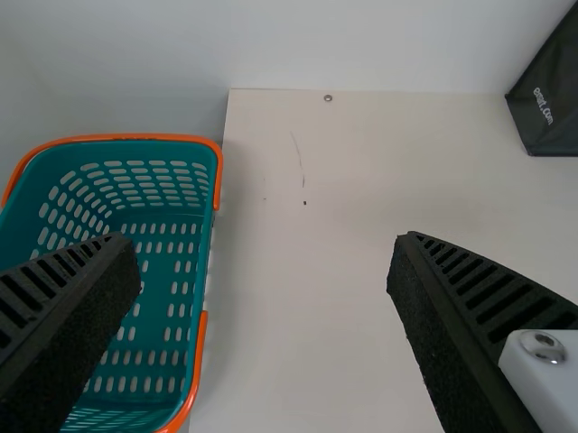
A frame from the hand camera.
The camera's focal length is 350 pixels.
Figure out whether point <405, 411> or point <545, 263> is nearer the camera. -> point <405, 411>
Point to the green basket. -> <172, 189>
How much distance separates the camera from point <395, 203>, in mm? Just the number. -> 507
